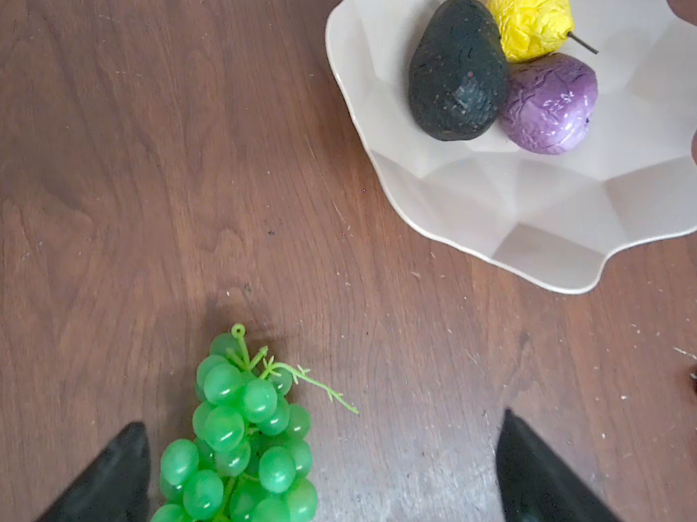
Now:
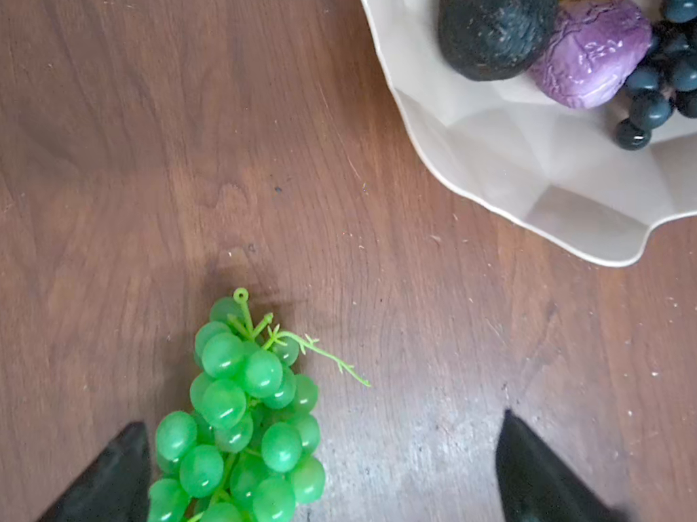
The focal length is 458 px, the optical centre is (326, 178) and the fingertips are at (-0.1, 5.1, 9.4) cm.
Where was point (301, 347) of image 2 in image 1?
[294, 377]
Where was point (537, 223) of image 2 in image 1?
[504, 259]
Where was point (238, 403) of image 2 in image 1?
[237, 427]
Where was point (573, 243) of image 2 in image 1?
[537, 275]
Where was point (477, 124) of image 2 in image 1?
[447, 174]
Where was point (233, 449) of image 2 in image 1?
[232, 472]
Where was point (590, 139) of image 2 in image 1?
[549, 181]
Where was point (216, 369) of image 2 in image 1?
[216, 396]
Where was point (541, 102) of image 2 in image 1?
[506, 150]
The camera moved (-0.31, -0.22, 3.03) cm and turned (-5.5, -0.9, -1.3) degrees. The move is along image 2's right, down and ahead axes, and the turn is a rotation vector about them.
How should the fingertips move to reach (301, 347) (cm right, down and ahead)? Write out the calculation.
Same point in image 1: (294, 377)
Lens distortion: small, but non-square pixels can throw off triangulation
Depth by eye ~ 22.8 cm
Right of the camera ~ -1.2 cm
Down from the camera ~ 7.9 cm
Offset = (right, down, depth) - fingertips = (-1.2, 7.9, 22.8) - (-0.1, 5.1, 9.4) = (-1.1, 2.8, 13.4) cm
Is that point where the fingertips would close? no
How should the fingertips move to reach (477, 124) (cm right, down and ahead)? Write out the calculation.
Same point in image 1: (447, 174)
Lens distortion: small
Corrected for the turn = (447, 174) rotated by (5.5, 0.9, 1.3) degrees = (456, 133)
Shift in x = 456 - 477 = -21 px
Pixels from centre = 456 - 326 = 130 px
Depth = (focal length * move right - pixels from centre * move ahead) / shift = (458 * (-0.31) - 130 * 3.03) / (-21) = (-141.98 - 393.9) / (-21) = -535.88 / (-21) = 25.5 cm
Right of the camera ~ 8.4 cm
Down from the camera ~ -2.8 cm
Offset = (right, down, depth) - fingertips = (8.4, -2.8, 25.5) - (-0.1, 5.1, 9.4) = (8.5, -7.9, 16.1) cm
Is that point where the fingertips would close? no
